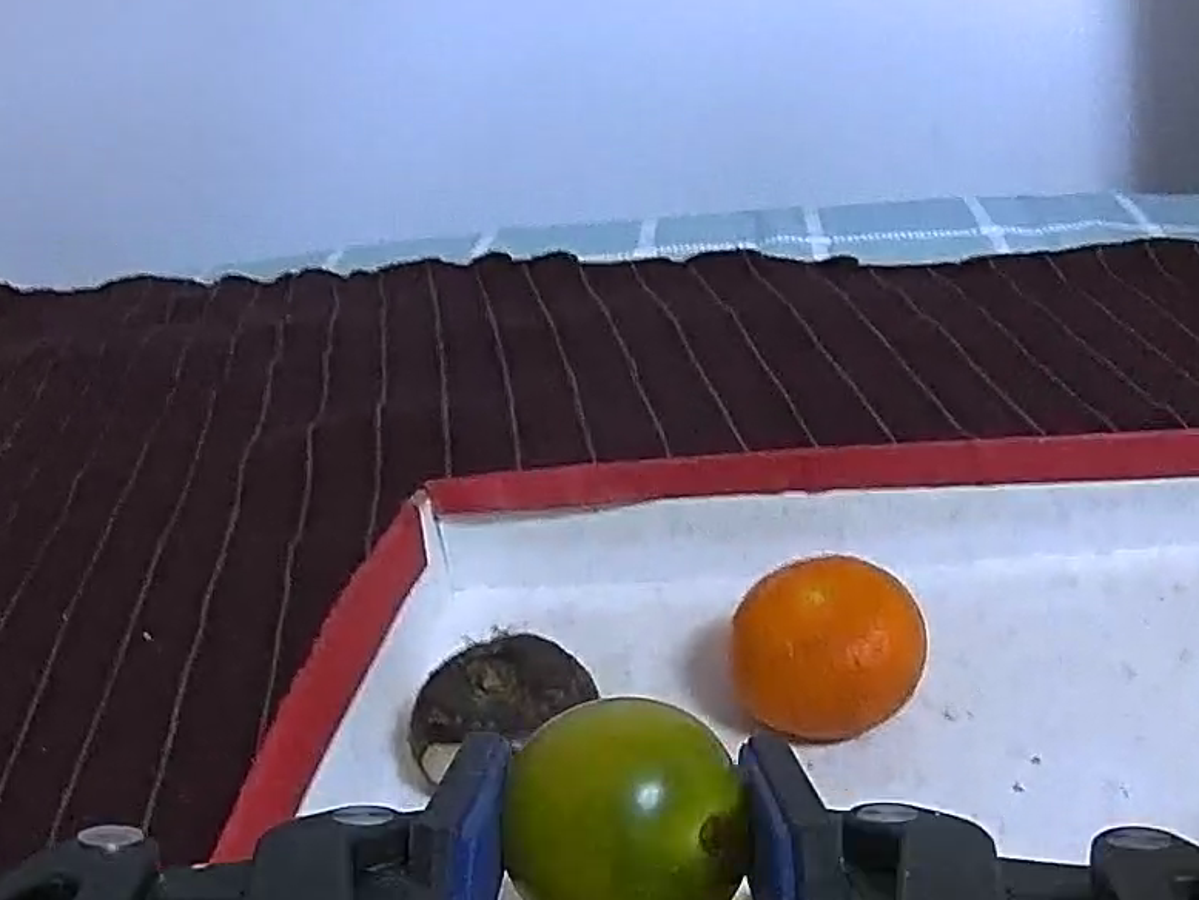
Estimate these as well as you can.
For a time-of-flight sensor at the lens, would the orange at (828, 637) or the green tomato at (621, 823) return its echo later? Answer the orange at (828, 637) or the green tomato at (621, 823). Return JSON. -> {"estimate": "the orange"}
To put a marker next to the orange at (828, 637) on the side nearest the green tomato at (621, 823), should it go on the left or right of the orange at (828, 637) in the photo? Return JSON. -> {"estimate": "left"}
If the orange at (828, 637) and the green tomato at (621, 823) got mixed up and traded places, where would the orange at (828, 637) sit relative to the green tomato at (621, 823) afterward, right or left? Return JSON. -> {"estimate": "left"}
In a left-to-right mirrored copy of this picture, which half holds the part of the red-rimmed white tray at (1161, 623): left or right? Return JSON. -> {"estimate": "left"}
